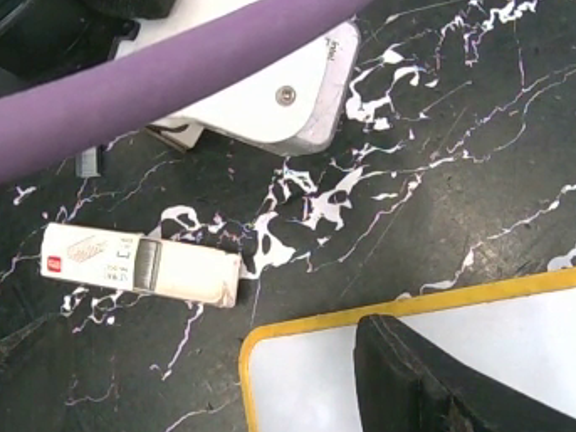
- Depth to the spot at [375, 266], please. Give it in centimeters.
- 32.3 centimeters.
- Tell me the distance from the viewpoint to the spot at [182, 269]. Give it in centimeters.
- 33.2 centimeters.
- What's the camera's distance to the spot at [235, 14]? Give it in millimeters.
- 74 millimeters.
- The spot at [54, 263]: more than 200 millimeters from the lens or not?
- Yes.
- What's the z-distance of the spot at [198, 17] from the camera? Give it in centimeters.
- 19.8 centimeters.
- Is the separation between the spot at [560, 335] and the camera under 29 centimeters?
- Yes.
